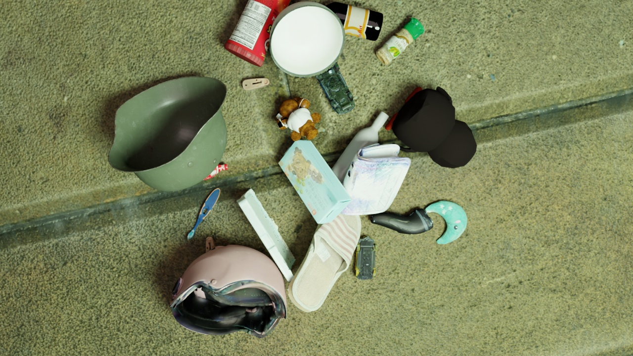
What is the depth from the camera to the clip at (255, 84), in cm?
98.1
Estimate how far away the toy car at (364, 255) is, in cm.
105.1
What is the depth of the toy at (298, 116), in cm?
95.8
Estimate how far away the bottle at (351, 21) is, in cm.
95.9
